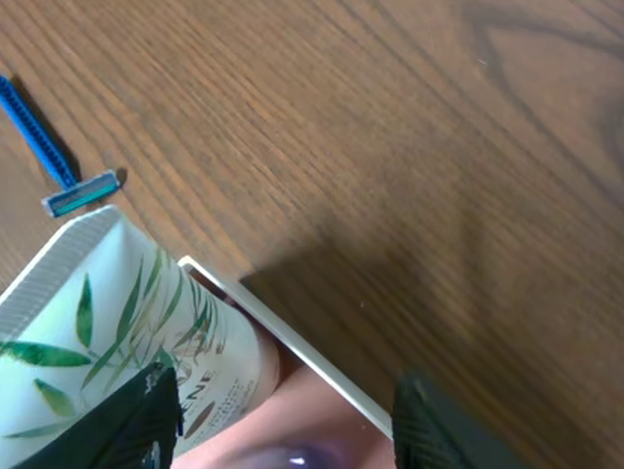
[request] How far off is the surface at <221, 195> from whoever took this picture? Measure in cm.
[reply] It's roughly 28.0 cm from the lens.
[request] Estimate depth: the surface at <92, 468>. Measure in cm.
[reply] Close to 6.0 cm.
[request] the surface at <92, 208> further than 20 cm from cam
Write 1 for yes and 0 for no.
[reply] 1
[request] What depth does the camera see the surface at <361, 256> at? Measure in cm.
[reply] That's 26.8 cm.
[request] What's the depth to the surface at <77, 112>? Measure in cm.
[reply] Looks like 29.7 cm.
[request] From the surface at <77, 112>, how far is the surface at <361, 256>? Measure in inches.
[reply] Close to 7.7 in.
